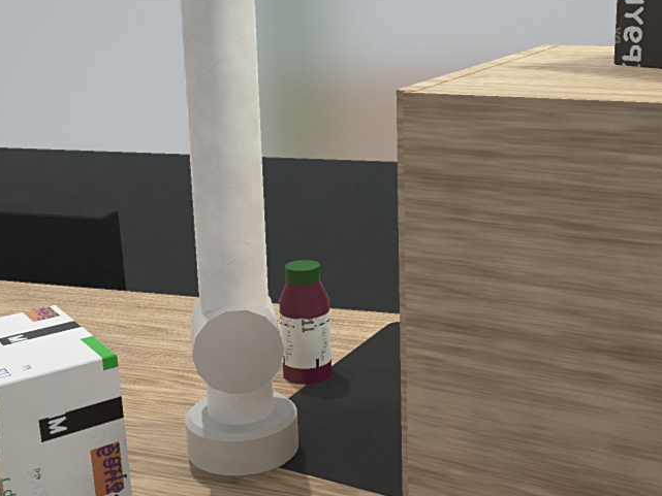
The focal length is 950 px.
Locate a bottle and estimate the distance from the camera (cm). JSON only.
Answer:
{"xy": [305, 325], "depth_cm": 81.6}

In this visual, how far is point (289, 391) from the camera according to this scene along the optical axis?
0.82 m

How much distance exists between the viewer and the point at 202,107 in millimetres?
625

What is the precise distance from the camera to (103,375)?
504 mm

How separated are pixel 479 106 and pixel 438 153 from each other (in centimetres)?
3.1

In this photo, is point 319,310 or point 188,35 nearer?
point 188,35

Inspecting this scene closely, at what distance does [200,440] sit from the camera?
2.242 feet

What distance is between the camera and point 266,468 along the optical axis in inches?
26.97

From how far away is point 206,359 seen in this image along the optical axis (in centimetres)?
66.0

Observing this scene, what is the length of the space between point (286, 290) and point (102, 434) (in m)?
0.33

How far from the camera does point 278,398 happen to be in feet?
2.39

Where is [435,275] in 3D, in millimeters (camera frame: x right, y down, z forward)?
(52, 14, 475)

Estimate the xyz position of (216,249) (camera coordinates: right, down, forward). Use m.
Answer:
(-0.078, 0.001, 0.652)

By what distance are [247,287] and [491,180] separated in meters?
0.26

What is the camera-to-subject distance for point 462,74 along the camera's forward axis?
20.18 inches

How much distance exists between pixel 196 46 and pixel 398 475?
32.8 centimetres
